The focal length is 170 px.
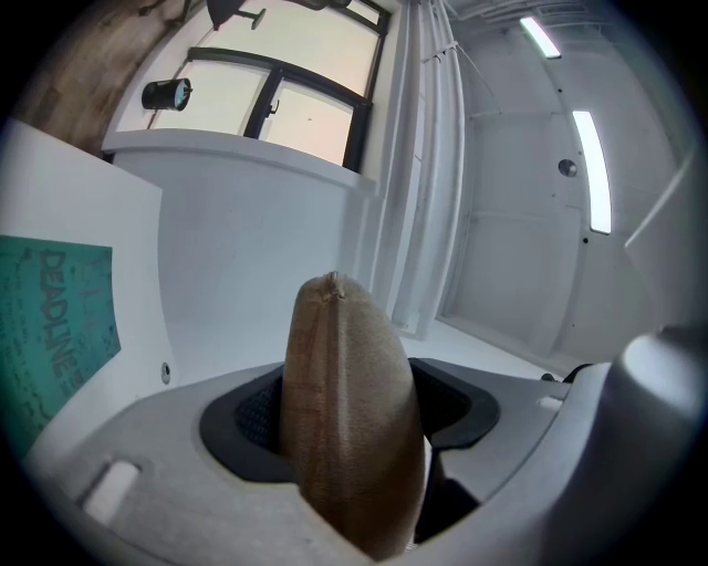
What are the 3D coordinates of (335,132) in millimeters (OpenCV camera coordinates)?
(-160, -1351, 1214)

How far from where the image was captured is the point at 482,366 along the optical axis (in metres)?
0.825

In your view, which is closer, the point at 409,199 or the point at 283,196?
the point at 283,196

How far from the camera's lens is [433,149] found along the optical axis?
3.188 feet

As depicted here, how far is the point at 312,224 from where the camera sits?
103.2 centimetres

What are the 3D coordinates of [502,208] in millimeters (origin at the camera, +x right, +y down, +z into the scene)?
(1861, -903, 1571)

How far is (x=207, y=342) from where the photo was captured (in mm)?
676

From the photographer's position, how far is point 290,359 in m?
0.073

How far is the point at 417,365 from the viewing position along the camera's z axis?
0.083 metres

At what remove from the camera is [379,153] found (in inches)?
45.54

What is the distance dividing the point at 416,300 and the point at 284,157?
1.312 meters

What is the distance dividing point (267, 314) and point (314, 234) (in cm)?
60.7

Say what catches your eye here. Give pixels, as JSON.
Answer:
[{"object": "tan oval fabric glasses case", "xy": [337, 332]}]

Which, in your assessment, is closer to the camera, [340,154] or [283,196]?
[283,196]

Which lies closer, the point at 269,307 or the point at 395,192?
the point at 269,307

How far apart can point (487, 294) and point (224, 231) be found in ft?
8.525

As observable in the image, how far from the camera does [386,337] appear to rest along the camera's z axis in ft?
0.257

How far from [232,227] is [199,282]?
36.4 centimetres
